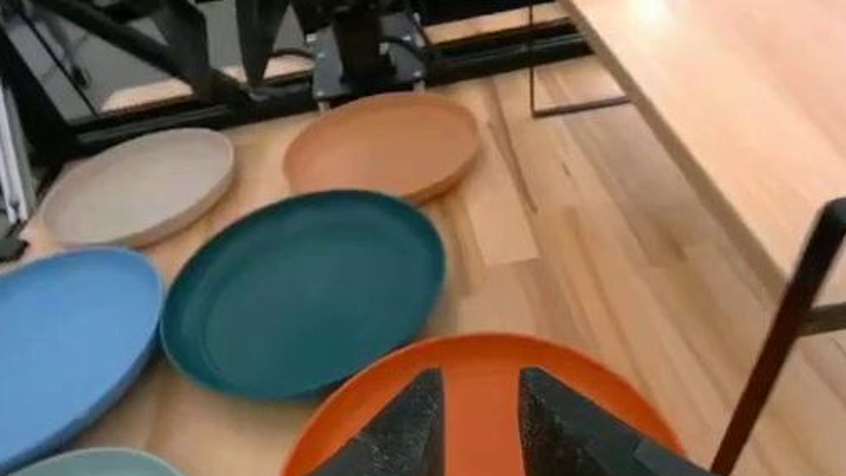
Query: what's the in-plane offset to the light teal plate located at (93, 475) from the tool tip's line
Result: Left by 21.4cm / down by 15.6cm
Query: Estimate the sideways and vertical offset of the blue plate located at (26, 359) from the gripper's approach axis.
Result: Left by 31.4cm / down by 12.9cm
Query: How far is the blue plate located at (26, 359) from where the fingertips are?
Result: Approximately 42.6cm
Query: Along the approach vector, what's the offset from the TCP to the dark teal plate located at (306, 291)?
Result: Approximately 28.1cm
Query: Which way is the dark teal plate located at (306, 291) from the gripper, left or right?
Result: Left
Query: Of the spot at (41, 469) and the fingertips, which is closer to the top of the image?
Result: The fingertips
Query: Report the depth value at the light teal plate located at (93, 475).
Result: Approximately 31.8cm
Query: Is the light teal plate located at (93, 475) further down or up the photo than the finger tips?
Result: Down
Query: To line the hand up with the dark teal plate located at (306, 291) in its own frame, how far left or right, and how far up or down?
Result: Left by 10.8cm / down by 8.4cm
